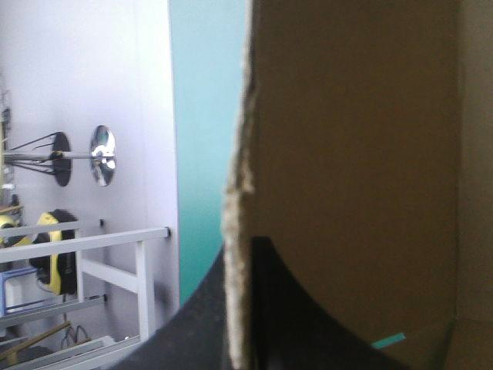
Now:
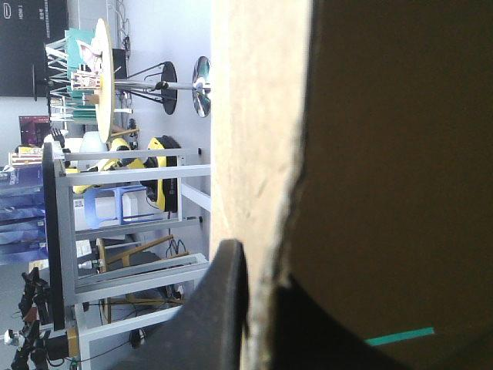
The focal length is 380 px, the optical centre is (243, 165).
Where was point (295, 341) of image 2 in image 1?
on the gripper
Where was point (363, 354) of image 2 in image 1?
on the gripper
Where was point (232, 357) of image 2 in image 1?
on the gripper
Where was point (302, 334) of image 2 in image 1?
on the gripper
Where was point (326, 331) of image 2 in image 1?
on the gripper
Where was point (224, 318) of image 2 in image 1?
on the gripper
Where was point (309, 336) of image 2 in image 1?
on the gripper
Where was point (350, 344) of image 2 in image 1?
on the gripper
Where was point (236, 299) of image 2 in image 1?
on the gripper
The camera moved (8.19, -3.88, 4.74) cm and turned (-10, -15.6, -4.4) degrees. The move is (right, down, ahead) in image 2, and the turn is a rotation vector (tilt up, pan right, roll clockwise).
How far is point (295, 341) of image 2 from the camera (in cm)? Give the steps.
Match in image 1: it moves with the camera, so can't triangulate
Depth ≈ 6.6 cm
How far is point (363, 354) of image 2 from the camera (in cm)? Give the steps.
Match in image 1: it moves with the camera, so can't triangulate
Depth ≈ 6.1 cm
